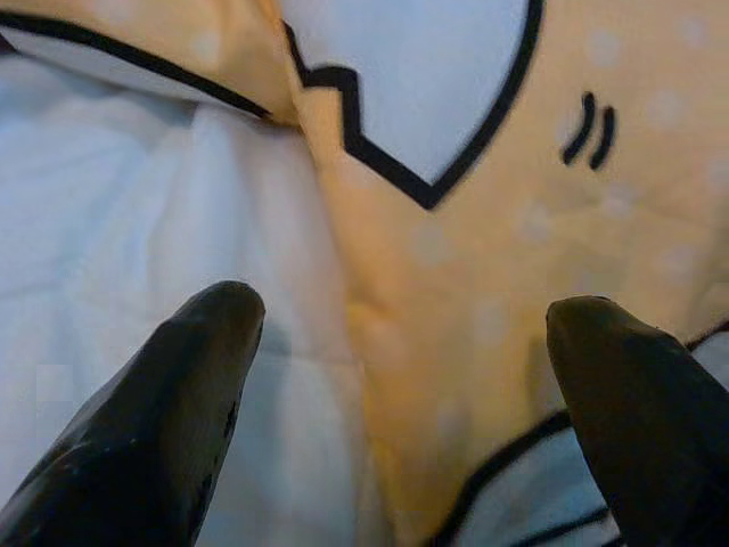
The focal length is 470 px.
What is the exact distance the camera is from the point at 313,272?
0.120 meters

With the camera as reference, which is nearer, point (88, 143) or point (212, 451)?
point (212, 451)

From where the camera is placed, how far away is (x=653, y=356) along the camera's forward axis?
0.234 feet

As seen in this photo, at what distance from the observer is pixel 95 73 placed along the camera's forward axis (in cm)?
13.7

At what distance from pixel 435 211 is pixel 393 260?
0.017m

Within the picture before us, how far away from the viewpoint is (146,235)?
0.413ft

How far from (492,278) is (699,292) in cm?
7.4

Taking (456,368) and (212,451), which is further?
(456,368)

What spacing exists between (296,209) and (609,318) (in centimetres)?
7.8

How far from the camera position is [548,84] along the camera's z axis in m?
0.127

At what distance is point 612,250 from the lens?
0.426 ft

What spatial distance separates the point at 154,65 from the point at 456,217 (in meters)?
0.093

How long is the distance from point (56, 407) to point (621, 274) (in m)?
0.149

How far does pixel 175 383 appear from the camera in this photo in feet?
0.214

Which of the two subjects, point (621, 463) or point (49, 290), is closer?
point (621, 463)

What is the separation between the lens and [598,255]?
5.07 inches

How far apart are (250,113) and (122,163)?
4.1 cm

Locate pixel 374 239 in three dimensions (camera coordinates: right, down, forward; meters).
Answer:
(0.002, -0.009, 0.118)

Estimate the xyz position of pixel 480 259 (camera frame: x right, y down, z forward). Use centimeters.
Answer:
(3.0, -0.4, 12.1)

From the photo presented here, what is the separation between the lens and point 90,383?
10.9 centimetres

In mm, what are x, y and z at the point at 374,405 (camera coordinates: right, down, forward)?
(2, 34, 120)
